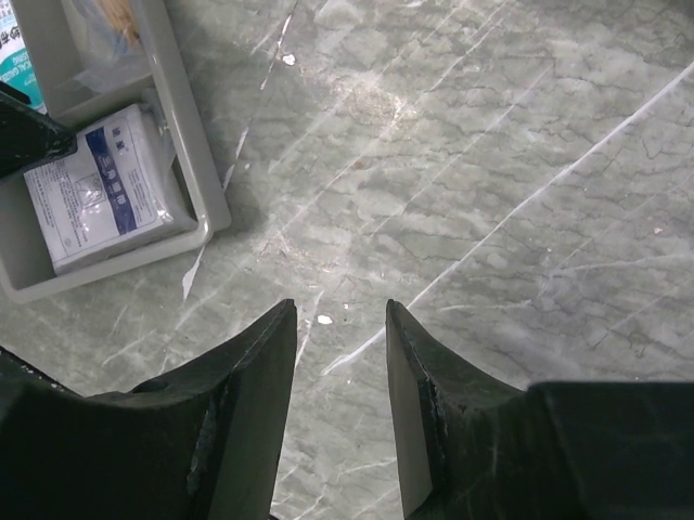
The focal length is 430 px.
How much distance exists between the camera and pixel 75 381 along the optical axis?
0.950 ft

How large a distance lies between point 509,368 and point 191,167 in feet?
0.628

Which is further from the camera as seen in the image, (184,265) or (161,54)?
(184,265)

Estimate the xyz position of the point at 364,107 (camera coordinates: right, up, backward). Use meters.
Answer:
(0.005, 0.078, -0.221)

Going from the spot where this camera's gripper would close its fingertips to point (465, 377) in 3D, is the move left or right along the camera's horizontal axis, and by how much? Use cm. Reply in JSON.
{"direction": "right", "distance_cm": 2.7}

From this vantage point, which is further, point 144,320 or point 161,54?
point 144,320

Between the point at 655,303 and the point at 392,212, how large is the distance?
0.134 m

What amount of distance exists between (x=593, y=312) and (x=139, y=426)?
21.6 cm

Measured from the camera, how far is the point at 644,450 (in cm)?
3.1

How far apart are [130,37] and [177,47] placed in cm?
3.5

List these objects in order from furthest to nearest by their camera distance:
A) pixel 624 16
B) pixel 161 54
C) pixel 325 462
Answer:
pixel 325 462 → pixel 161 54 → pixel 624 16

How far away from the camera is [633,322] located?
0.672ft

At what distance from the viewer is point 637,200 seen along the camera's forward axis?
19.8 centimetres

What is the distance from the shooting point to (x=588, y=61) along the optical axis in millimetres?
195

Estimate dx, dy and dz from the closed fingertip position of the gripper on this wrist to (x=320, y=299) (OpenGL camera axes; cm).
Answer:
(-1.4, -0.5, -9.1)

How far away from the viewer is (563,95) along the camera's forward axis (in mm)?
199

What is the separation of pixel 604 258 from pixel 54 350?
0.344 m

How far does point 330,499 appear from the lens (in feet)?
0.840

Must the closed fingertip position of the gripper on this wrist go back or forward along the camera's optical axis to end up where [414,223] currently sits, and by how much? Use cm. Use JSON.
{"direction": "forward", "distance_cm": 7.3}

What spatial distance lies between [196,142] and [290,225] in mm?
66

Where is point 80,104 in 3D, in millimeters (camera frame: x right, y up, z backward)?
(-142, 80, -219)

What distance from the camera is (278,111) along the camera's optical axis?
0.759 ft

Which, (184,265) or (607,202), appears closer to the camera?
(607,202)

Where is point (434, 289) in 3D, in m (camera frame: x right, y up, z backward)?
(0.042, -0.017, -0.225)

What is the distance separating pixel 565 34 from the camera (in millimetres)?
195

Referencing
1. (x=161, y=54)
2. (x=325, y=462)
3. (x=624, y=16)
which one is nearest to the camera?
(x=624, y=16)

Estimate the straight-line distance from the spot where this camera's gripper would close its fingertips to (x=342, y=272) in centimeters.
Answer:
8.7
